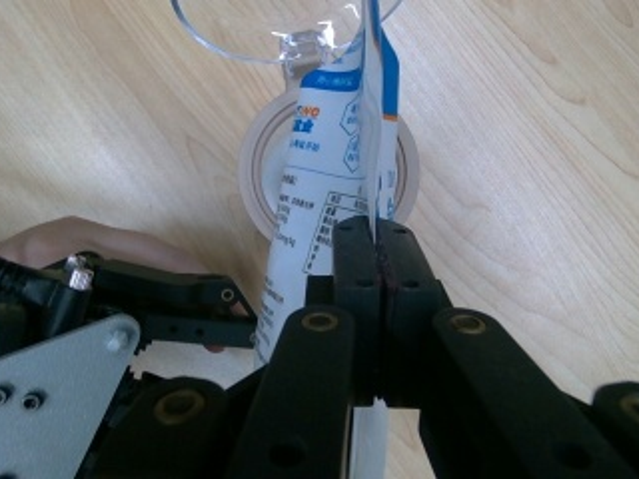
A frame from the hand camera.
The segment joining point (310, 322) and the tape roll at (254, 170) has a length of 0.124 m.
The depth at the tape roll at (254, 170) is 0.188 m.
Measured from the camera, point (46, 434) is 0.113 m away.
